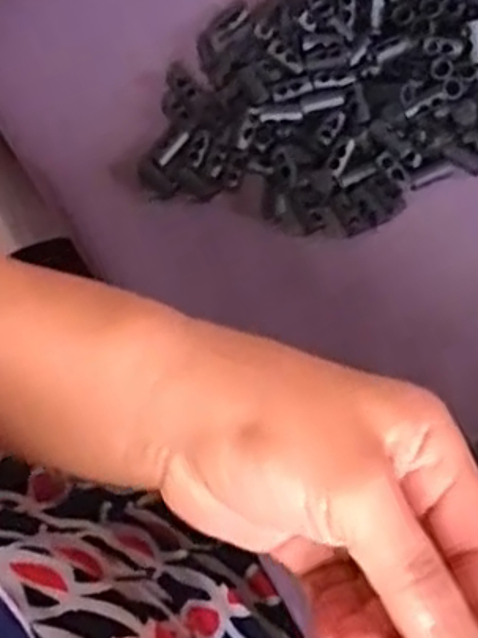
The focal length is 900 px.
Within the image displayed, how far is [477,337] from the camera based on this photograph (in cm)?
35.3

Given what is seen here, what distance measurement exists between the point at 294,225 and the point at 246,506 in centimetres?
13.6

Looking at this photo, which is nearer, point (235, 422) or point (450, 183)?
point (235, 422)

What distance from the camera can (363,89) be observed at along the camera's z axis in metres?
0.371

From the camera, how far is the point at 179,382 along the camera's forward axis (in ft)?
0.878

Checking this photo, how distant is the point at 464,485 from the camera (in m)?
0.285

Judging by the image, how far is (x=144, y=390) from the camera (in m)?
0.271

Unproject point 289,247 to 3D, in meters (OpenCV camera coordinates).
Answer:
(0.020, -0.030, 0.362)

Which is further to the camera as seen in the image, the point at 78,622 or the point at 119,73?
the point at 119,73

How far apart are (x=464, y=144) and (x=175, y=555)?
0.200 metres

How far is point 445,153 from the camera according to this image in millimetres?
369

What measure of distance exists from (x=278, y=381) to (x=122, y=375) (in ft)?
0.154

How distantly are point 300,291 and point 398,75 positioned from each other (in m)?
0.102

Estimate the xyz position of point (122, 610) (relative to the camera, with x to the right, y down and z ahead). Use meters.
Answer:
(-0.036, 0.089, 0.297)

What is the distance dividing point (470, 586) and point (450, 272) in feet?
0.415

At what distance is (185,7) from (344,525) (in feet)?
0.810

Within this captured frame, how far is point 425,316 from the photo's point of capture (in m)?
0.356

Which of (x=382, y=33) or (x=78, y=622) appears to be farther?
(x=382, y=33)

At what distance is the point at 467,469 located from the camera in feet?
0.938

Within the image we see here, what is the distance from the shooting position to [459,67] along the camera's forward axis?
36.8cm

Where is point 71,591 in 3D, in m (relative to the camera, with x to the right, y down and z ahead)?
(-0.051, 0.082, 0.293)
